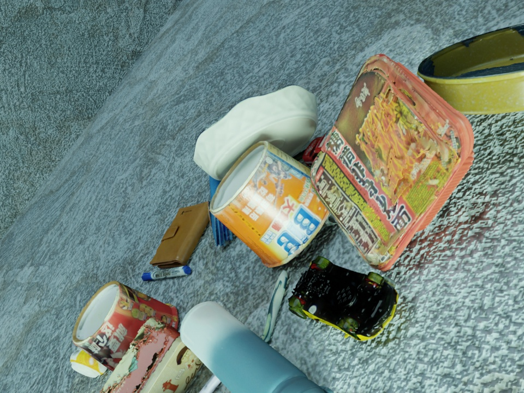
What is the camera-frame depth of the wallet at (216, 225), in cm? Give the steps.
Edges: (209, 175), (226, 245)
True size across the line of sight ≈ 12.1 cm
Apparent size = √((226 - 209)² + (245 - 175)²) = 72 px
Focal length ≈ 500 px
Distance from the camera = focal length · true size / apparent size = 500 · 12.1 / 72 = 84.0 cm
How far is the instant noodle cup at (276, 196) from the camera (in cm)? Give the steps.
Edges: (232, 165), (311, 240)
True size across the line of sight ≈ 14.8 cm
Apparent size = √((311 - 232)² + (240 - 165)²) = 109 px
Distance from the camera = focal length · true size / apparent size = 500 · 14.8 / 109 = 67.9 cm
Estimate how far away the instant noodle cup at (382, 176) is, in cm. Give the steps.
Edges: (434, 91), (335, 221)
True size across the line of sight ≈ 17.3 cm
Apparent size = √((434 - 335)² + (221 - 91)²) = 163 px
Distance from the camera = focal length · true size / apparent size = 500 · 17.3 / 163 = 53.1 cm
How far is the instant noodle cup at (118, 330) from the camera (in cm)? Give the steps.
Edges: (146, 295), (97, 362)
True size across the line of sight ≈ 12.8 cm
Apparent size = √((146 - 97)² + (362 - 295)²) = 83 px
Distance from the camera = focal length · true size / apparent size = 500 · 12.8 / 83 = 77.1 cm
